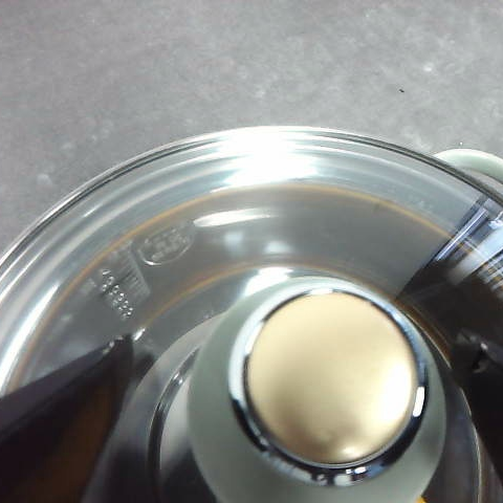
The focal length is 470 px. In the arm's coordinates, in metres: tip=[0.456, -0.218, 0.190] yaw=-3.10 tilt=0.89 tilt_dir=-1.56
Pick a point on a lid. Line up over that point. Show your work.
Lid: at (211, 219)
Going straight down, the gripper lands at: (294, 348)
Error right in the picture ≈ -0.035 m
Error up in the picture ≈ 0.077 m
Picture right, in the arm's axes = (cos(yaw), sin(yaw)) = (cos(-3.10), sin(-3.10)) = (-0.999, -0.042)
Picture up, in the arm's axes = (-sin(yaw), cos(yaw)) = (0.042, -0.999)
Move = error right × picture right + error up × picture up = -0.035 × (-0.999, -0.042) + 0.077 × (0.042, -0.999) = (0.038, -0.075) m
New position = tip + move = (0.456, -0.218) + (0.038, -0.075) = (0.494, -0.293) m
Length of the move = √(0.038² + (-0.075)²) = 0.084 m
Lined up before moving (within 0.02 m)? 0.084 ≥ 0.02, so no
